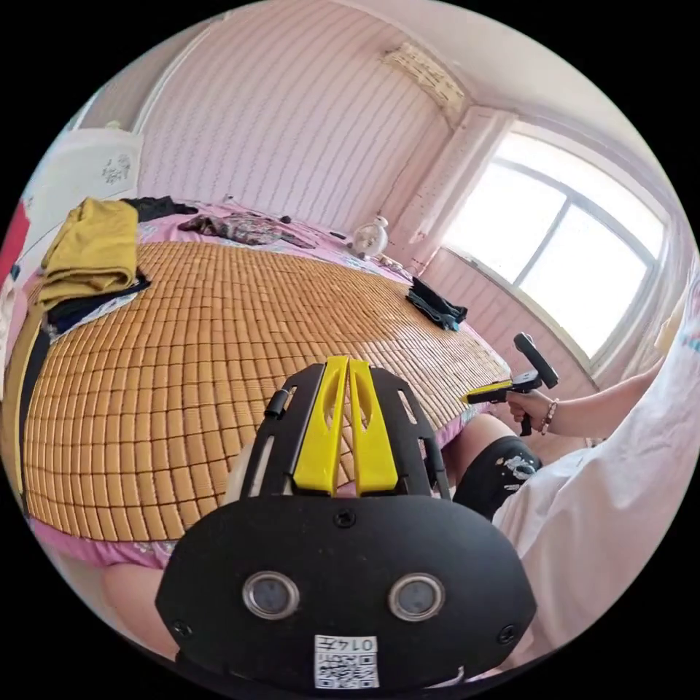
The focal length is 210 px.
Prompt: The spot at (x=442, y=413) is how far from the camera in centimetres?
Response: 40.0 centimeters

Prompt: The spot at (x=234, y=411) is how far from the camera in centimetres?
Response: 22.1 centimeters

Prompt: The spot at (x=486, y=484) is how far from the camera in centimetres?
Response: 25.9 centimeters

Prompt: The spot at (x=264, y=295) is how far from the camera in centimetres?
Response: 43.0 centimeters

Prompt: The spot at (x=216, y=437) is how far from the camera in centimetres?
Response: 18.7 centimeters

Prompt: The spot at (x=478, y=246) is how far from the camera in centimetres?
Response: 142.8 centimeters

Prompt: Can you measure the spot at (x=234, y=411) to the spot at (x=486, y=484) in centimetres?
Response: 39.6 centimeters

Prompt: camera to the spot at (x=279, y=192) distance pls
In centimetres, please.
Response: 118.6 centimeters

